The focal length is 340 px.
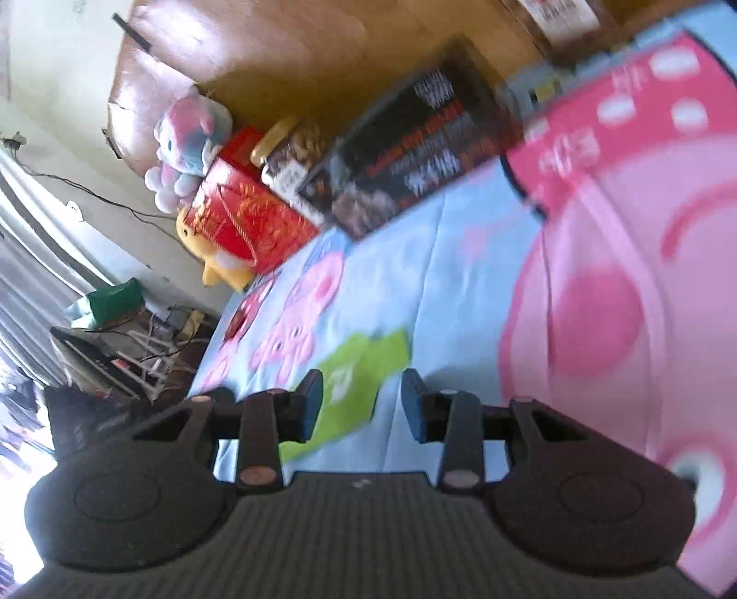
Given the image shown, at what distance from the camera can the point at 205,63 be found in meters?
0.421

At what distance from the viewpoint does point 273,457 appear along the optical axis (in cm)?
6.3

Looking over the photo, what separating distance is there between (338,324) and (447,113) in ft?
0.571

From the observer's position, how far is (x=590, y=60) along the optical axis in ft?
0.586

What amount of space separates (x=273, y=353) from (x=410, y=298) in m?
0.191

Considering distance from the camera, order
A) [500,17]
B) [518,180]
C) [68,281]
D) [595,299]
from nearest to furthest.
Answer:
[595,299]
[518,180]
[500,17]
[68,281]

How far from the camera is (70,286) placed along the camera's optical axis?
0.930 metres

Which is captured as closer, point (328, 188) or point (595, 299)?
point (595, 299)

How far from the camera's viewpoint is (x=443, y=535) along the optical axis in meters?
0.042

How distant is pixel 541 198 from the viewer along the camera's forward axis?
0.517 ft

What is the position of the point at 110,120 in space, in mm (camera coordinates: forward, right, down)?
(552, -573, -405)

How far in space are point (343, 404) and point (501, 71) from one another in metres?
0.407

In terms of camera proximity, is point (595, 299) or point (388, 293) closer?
point (595, 299)

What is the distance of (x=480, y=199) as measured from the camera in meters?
0.205

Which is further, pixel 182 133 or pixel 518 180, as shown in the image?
pixel 182 133

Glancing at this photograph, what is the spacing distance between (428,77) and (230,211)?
15.87 inches

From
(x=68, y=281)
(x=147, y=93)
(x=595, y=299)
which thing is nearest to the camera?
(x=595, y=299)

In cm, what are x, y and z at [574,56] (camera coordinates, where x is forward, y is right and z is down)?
(19.7, 18.4, -20.7)

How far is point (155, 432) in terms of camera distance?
0.070 meters

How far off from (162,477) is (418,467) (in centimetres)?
10.4

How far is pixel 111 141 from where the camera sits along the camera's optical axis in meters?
0.609

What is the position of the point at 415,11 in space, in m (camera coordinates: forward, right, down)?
(0.303, 0.066, -0.343)

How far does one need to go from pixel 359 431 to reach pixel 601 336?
127mm
